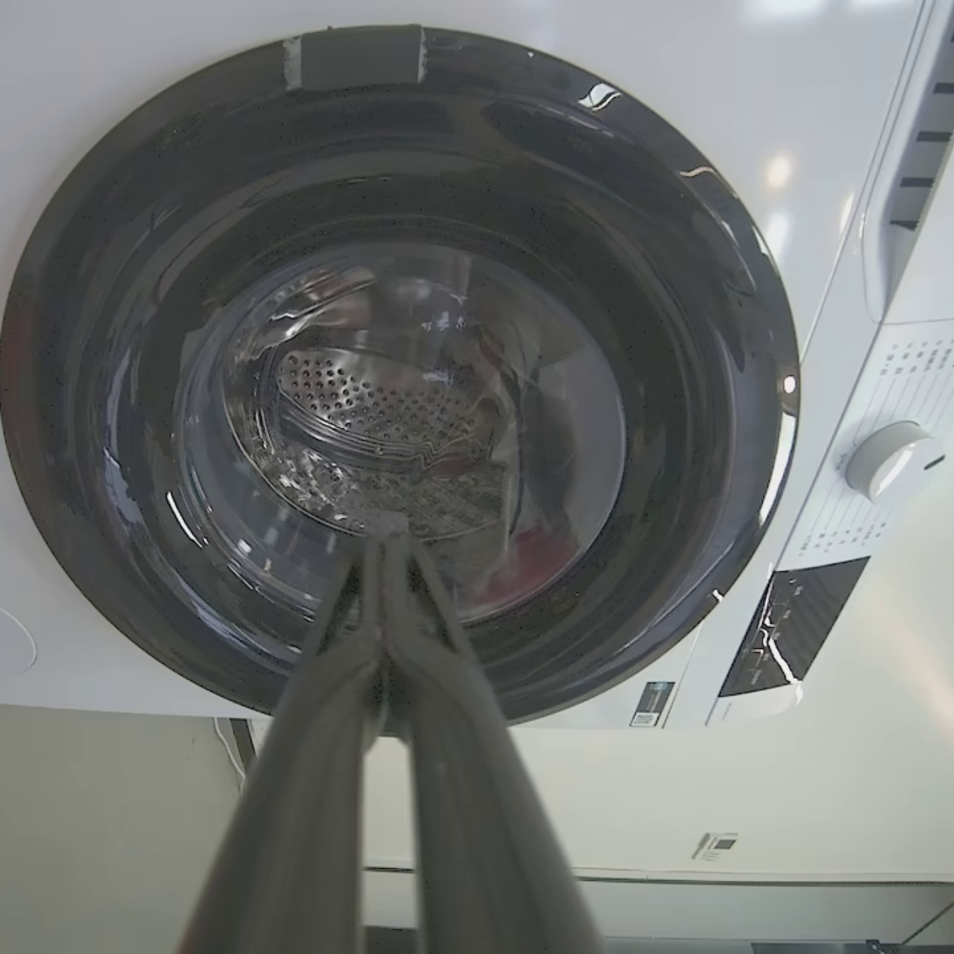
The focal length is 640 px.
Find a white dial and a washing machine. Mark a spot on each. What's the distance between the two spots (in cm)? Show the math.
White dial: pixel (891, 465), depth ≈ 41.1 cm
Washing machine: pixel (213, 286), depth ≈ 36.4 cm
Offset in the image plane ≈ 44.0 cm
Depth offset = 41.1 − 36.4 = 4.7 cm
Total distance = √(offset in the image plane² + depth offset²) = √(44.0² + 4.7²) = 44.3 cm
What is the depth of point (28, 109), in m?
0.316
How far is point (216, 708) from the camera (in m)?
0.594
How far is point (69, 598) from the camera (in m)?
0.521
